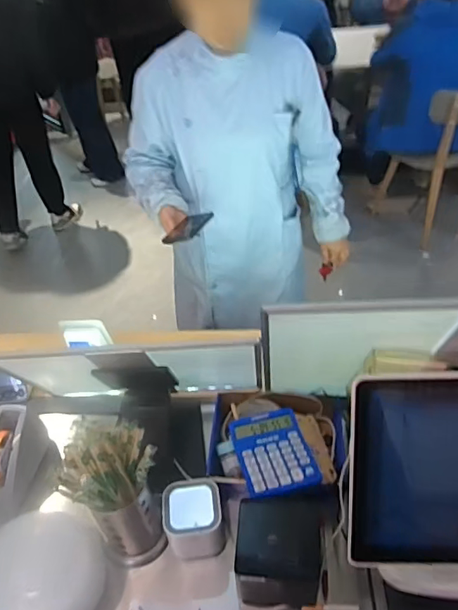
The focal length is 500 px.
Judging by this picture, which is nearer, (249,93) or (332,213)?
(249,93)

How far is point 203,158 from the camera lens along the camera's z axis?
1.217 meters

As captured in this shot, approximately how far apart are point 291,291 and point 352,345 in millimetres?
757

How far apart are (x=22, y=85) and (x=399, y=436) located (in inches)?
106.24

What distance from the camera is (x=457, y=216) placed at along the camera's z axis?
8.401 feet

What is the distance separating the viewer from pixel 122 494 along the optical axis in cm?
72.7

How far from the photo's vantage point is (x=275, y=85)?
1.164m

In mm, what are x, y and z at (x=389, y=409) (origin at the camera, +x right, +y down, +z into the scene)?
(172, 112, 523)

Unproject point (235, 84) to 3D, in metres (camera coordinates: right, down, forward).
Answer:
(0.016, -0.489, 1.156)

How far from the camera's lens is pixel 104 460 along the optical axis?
27.69 inches

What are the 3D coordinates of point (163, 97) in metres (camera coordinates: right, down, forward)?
(-0.149, -0.470, 1.175)

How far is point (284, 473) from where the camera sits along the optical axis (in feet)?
2.531

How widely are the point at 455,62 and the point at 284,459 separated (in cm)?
218.2

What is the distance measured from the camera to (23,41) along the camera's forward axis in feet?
8.169

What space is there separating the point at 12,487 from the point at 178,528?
34.0cm

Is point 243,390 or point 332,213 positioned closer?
point 243,390

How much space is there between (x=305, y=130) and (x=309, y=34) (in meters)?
1.474

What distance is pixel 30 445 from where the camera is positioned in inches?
36.05

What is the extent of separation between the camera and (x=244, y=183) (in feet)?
4.106

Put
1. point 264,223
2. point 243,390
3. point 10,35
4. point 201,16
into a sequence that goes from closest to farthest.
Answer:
point 243,390, point 201,16, point 264,223, point 10,35

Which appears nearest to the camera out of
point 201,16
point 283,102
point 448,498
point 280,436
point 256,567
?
point 448,498

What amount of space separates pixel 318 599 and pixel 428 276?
1.874m

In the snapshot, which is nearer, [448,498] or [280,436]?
[448,498]
